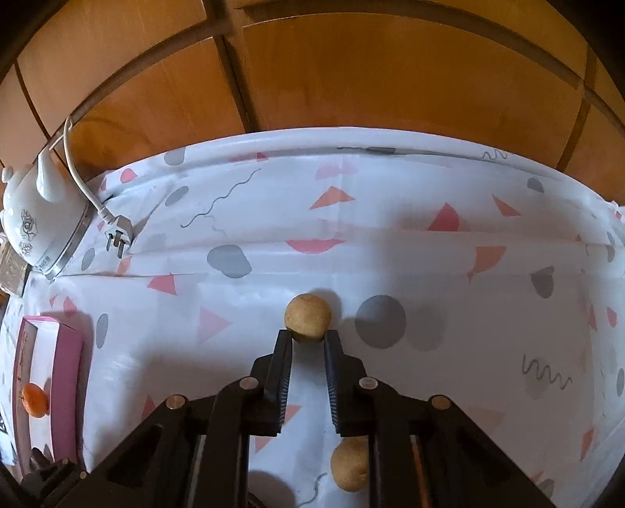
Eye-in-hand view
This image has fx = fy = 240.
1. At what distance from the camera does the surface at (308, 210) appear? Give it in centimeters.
18.0 centimeters.
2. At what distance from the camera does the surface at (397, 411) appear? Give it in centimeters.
6.1 centimeters.
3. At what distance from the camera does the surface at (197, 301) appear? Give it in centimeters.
15.1 centimeters.
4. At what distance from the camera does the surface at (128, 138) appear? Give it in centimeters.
21.1 centimeters.
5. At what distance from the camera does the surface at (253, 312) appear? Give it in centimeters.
14.5 centimeters.
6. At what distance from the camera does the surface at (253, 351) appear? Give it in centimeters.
13.4 centimeters.
